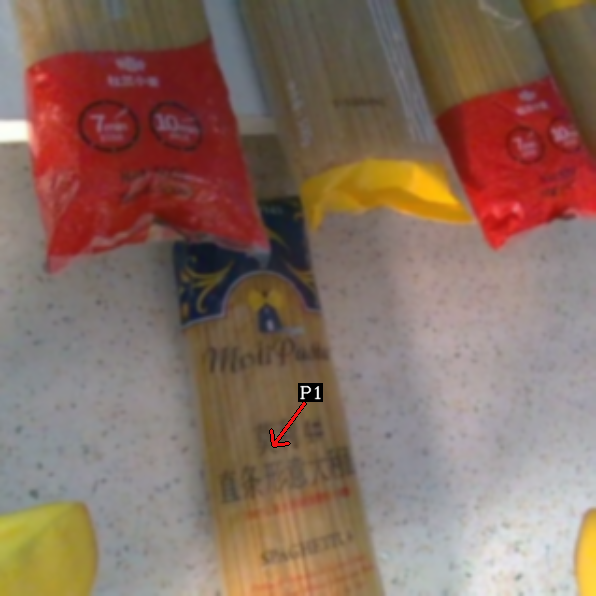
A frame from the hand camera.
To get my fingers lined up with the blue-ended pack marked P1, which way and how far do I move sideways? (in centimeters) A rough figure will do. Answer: Left: 3cm
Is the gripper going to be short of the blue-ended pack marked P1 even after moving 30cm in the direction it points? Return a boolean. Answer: False
